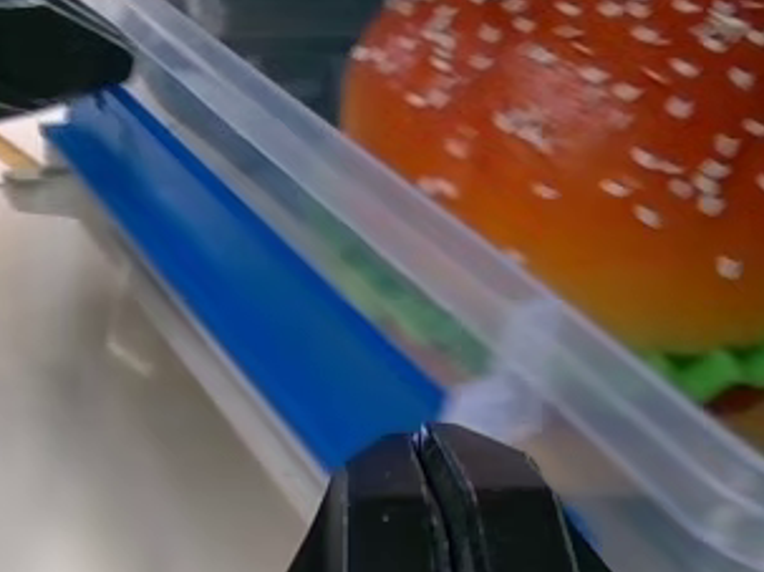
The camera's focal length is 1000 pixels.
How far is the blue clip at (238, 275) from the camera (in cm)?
16.4
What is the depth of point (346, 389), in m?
0.144
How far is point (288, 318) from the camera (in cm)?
15.6
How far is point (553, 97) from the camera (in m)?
0.148
